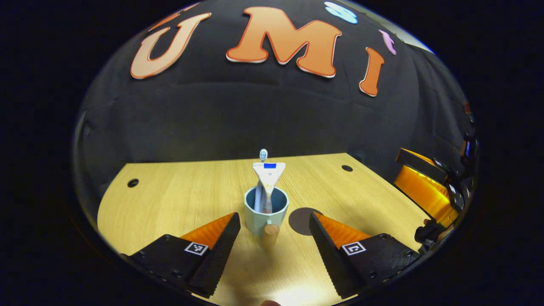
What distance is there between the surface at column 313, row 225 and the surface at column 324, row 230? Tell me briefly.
Estimated: 2.9 cm.
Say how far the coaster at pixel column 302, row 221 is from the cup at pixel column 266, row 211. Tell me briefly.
About 14.3 cm, straight-line.
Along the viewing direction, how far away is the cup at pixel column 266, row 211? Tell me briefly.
21.7 cm, roughly.
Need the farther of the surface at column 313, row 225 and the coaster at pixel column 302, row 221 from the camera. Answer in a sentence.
The coaster at pixel column 302, row 221 is deeper.
